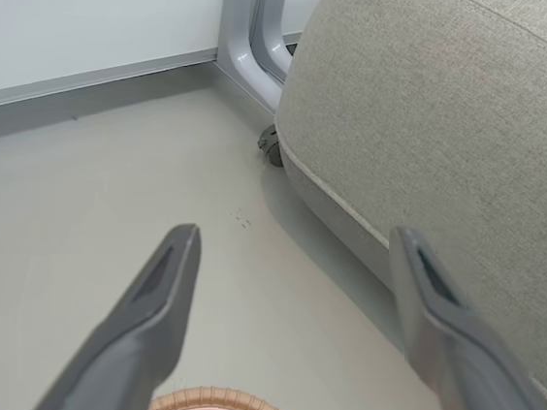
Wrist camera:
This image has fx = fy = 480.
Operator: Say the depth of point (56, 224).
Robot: 51.8 centimetres.
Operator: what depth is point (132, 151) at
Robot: 62.0 centimetres.
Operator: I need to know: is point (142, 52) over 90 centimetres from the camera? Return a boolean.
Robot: False
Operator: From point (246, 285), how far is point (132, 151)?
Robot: 24.3 centimetres.
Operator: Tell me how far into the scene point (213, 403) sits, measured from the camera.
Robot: 27.9 centimetres.
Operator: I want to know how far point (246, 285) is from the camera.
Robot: 51.9 centimetres.
